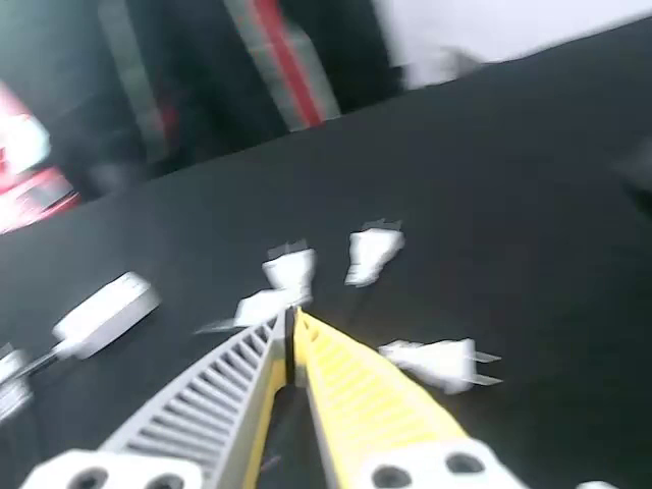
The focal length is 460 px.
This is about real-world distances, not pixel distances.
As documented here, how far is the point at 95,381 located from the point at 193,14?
37.7 centimetres

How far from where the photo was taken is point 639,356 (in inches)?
9.07

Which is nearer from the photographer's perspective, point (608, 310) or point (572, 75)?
point (608, 310)

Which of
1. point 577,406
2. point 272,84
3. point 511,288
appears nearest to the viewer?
point 577,406

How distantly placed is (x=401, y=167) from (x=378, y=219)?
0.066m

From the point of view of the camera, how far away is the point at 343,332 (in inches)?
10.81

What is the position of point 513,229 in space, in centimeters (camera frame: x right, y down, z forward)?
(13.2, -0.6, 30.9)

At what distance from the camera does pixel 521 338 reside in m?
0.250

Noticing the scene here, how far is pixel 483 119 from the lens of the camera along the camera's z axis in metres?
0.410

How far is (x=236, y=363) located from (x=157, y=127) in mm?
519

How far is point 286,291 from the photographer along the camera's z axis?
305 millimetres

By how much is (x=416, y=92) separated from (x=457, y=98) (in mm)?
46

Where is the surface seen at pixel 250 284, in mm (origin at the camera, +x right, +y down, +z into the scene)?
(-44, 32, 319)

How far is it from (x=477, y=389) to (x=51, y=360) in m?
0.261

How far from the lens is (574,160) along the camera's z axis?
34.7cm

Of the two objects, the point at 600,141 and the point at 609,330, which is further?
the point at 600,141

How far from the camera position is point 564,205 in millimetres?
316

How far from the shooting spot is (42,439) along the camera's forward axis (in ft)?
0.854

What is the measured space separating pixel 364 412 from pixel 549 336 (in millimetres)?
196

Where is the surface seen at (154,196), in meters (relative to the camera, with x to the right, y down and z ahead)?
(-0.147, -0.039, 0.428)

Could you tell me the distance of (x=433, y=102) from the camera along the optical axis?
0.449m

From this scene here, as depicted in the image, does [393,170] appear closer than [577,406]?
No

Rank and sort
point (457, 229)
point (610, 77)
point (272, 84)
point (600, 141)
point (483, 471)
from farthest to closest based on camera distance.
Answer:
point (272, 84)
point (610, 77)
point (600, 141)
point (457, 229)
point (483, 471)
